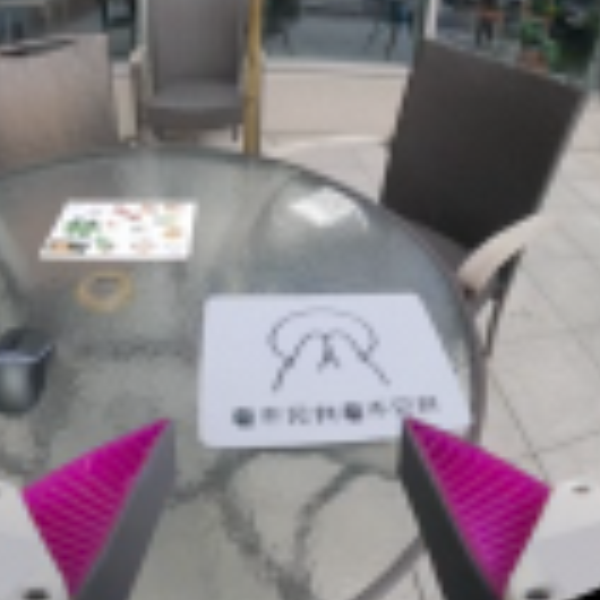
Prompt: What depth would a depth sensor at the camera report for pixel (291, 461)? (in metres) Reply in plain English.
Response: Roughly 0.43 m from the viewpoint.

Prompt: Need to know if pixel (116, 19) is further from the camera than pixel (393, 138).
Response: Yes.

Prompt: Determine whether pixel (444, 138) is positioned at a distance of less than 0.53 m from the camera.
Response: No.

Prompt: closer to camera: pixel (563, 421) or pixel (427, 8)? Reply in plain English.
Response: Pixel (563, 421) is closest.

